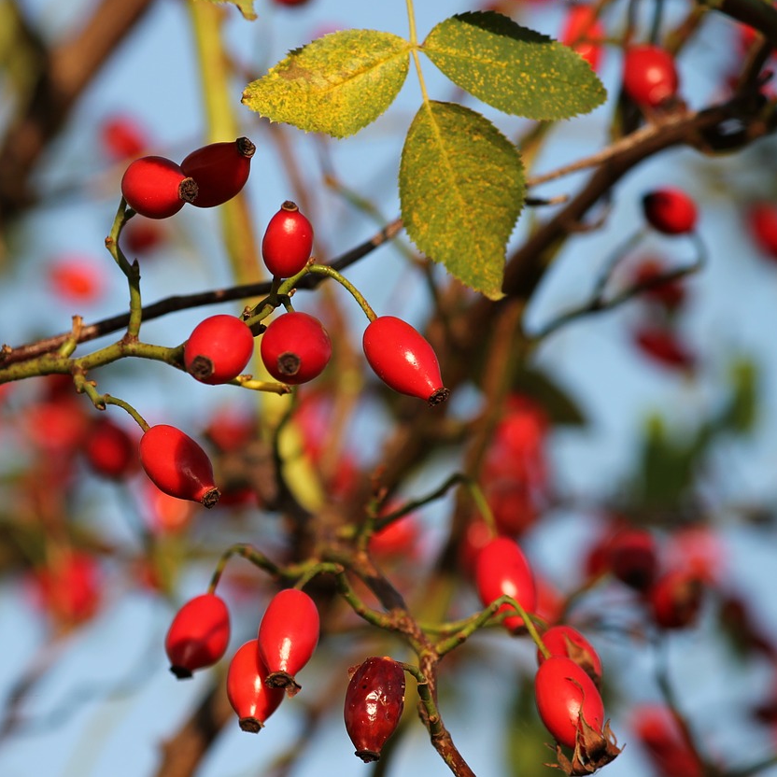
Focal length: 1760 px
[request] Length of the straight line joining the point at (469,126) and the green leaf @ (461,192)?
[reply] Around 1.2 cm.
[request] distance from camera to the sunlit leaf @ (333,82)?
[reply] The camera is 31.0 cm from the sunlit leaf @ (333,82).
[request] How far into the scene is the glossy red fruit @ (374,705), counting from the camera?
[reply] I'd estimate 30.0 cm.
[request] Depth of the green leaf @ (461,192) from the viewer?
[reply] The green leaf @ (461,192) sits about 31.3 cm away.
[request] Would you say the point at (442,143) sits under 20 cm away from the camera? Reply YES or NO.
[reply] NO
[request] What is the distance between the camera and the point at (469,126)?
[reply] Looks like 31.5 cm.
